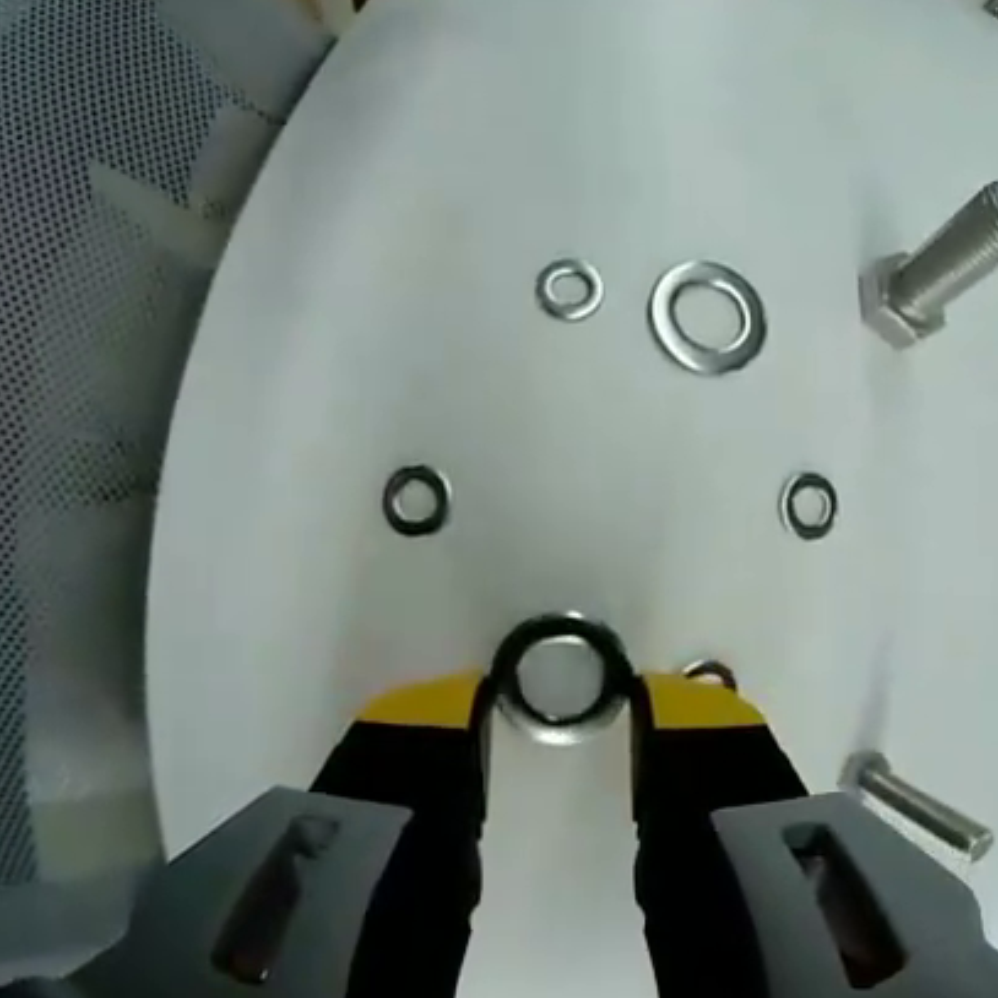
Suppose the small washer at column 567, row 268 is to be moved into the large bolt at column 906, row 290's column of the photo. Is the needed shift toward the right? Yes
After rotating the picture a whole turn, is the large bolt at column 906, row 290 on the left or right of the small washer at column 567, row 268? Right
